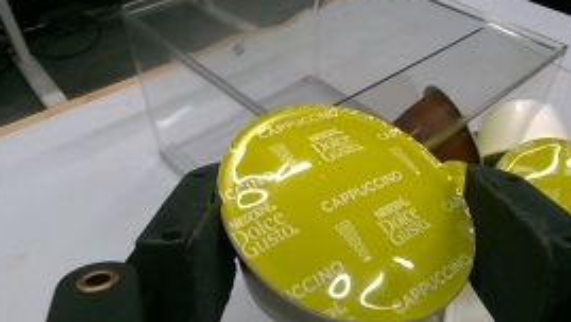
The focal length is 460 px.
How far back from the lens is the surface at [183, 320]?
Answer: About 7.1cm
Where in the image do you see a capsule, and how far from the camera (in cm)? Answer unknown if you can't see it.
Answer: [344, 210], 8.6cm
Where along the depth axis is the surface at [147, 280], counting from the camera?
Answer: About 7.1cm
